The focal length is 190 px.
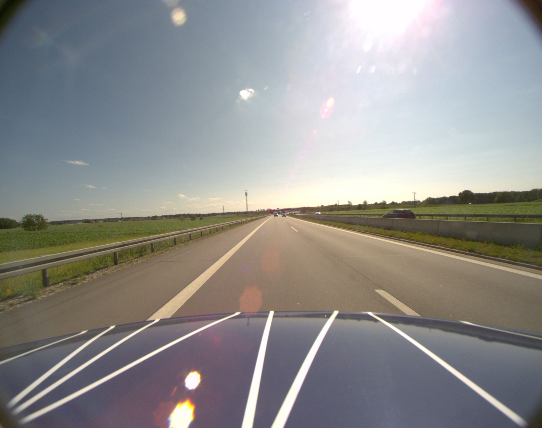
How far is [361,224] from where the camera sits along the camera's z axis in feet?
56.0

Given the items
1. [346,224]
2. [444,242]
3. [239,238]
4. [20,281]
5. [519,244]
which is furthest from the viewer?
[346,224]

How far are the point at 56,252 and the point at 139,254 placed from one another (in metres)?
21.4

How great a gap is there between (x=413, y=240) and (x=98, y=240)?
48.7 meters

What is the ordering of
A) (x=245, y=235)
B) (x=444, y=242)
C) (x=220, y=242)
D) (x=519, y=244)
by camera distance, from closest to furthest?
1. (x=519, y=244)
2. (x=444, y=242)
3. (x=220, y=242)
4. (x=245, y=235)

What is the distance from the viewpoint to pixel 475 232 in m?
7.49

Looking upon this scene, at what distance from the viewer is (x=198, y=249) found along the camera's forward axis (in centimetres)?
949

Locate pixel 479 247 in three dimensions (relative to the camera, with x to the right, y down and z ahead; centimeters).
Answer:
(751, 114, 689)

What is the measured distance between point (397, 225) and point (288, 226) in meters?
12.5

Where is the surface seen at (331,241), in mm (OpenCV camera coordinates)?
(3331, 1396, 10585)

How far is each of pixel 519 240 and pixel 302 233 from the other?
35.3 feet

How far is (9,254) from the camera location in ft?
80.1

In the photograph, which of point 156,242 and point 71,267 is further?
point 156,242

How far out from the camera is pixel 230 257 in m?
7.67

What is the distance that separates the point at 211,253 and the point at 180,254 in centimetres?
139

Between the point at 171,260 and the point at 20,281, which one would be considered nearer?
the point at 20,281

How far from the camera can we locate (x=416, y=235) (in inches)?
387

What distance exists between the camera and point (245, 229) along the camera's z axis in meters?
20.6

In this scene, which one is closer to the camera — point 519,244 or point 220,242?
point 519,244

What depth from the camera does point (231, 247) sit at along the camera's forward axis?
389 inches

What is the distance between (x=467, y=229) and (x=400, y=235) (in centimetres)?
324

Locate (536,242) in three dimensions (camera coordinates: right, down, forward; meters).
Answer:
(7.97, 0.81, 5.75)

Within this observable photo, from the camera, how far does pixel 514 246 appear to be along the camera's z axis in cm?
622
